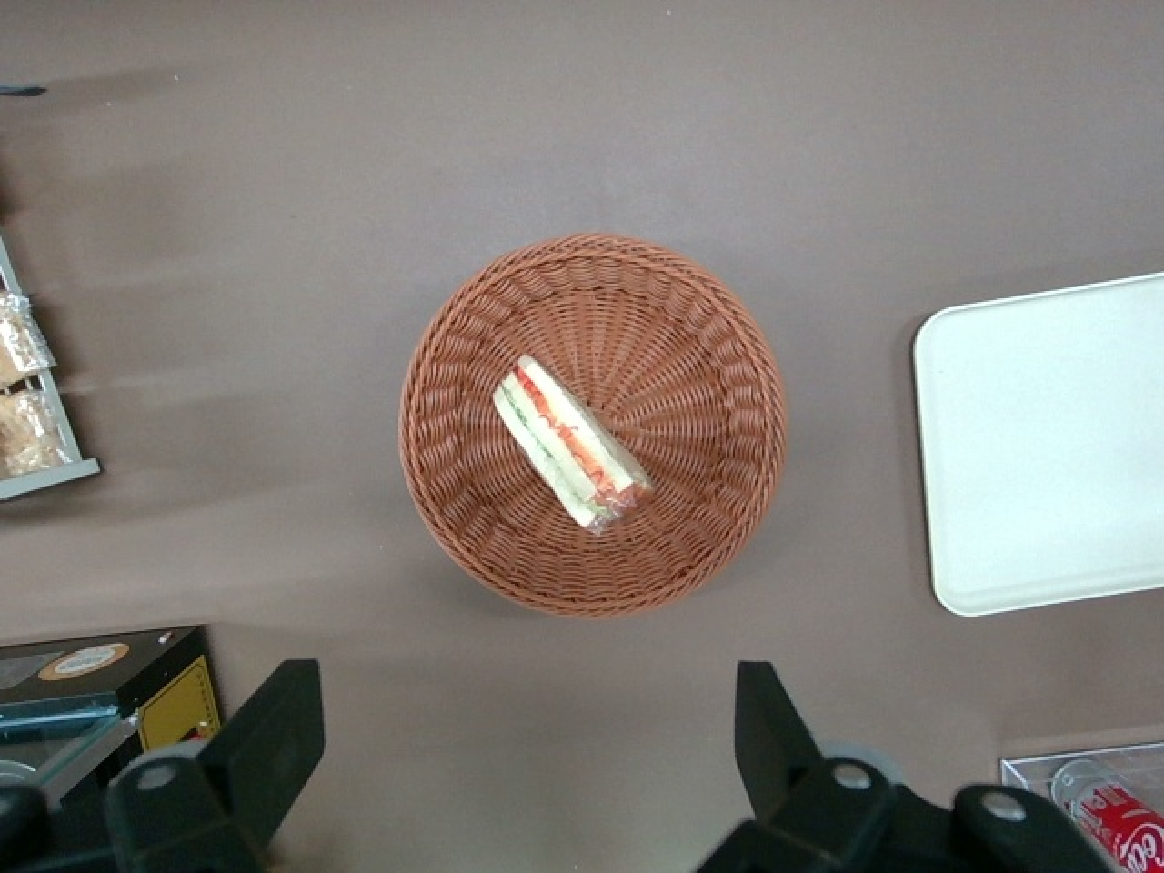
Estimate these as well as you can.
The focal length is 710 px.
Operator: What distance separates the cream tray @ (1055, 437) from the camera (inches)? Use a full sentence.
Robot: Along the camera's viewing axis, the cream tray @ (1055, 437) is 23.0 in out.
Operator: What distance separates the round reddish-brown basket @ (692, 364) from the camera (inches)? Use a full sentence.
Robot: Along the camera's viewing axis, the round reddish-brown basket @ (692, 364) is 22.3 in out.
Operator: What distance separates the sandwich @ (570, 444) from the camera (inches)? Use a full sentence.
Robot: Along the camera's viewing axis, the sandwich @ (570, 444) is 19.4 in out.
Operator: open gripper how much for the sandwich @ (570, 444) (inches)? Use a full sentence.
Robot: The sandwich @ (570, 444) is roughly 2.1 in across.
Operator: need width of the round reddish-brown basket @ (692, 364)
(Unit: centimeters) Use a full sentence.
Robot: Edge to edge, the round reddish-brown basket @ (692, 364) spans 29.2 cm.
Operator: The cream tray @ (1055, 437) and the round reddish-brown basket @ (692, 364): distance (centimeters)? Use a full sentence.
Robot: As the crow flies, the cream tray @ (1055, 437) to the round reddish-brown basket @ (692, 364) is 31.3 cm.
